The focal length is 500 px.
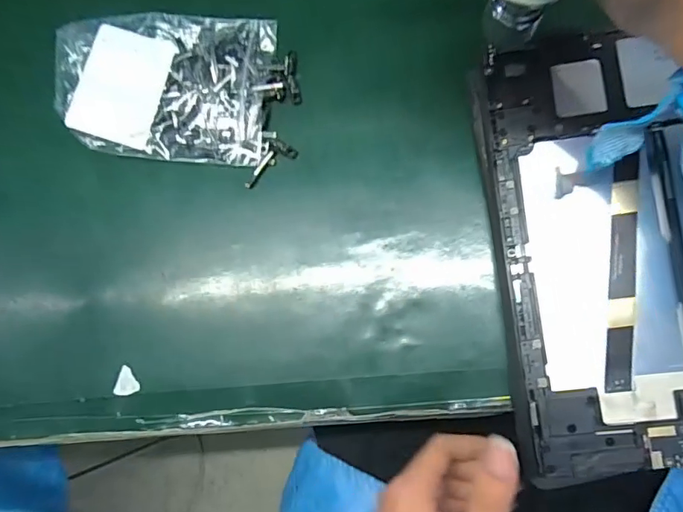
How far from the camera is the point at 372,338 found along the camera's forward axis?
30.0 cm

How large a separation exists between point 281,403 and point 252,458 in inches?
32.23

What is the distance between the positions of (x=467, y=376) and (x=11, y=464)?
57.3 cm

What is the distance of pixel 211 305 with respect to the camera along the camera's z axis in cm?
32.1

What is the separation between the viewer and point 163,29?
1.135ft

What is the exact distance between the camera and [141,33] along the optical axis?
34.3 cm

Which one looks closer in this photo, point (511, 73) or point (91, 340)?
point (511, 73)

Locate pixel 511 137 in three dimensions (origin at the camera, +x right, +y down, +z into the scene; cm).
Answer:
(9.7, -6.7, 28.1)

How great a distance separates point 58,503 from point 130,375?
0.48 meters

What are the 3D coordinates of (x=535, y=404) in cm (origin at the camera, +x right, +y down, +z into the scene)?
(10.4, 7.9, 25.4)

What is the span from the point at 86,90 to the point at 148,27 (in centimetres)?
5.8

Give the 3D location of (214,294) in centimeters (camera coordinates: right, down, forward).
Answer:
(-8.0, 2.5, 32.2)

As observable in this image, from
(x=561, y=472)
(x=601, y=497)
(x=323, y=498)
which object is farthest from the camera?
(x=323, y=498)

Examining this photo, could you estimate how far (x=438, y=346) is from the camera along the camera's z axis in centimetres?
29.3

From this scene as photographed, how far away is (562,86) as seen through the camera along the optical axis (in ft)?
0.93

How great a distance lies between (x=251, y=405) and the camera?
0.30 metres

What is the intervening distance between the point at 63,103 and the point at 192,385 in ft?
0.64

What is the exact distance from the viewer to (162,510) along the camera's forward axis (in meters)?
1.02

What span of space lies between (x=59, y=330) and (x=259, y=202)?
0.515 ft

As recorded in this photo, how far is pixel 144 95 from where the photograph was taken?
334 millimetres

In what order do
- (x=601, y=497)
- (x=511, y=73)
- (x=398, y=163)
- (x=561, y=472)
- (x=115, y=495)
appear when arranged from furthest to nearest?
(x=115, y=495) → (x=601, y=497) → (x=398, y=163) → (x=511, y=73) → (x=561, y=472)

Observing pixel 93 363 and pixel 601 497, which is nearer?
pixel 93 363

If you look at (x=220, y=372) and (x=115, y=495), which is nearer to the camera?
(x=220, y=372)
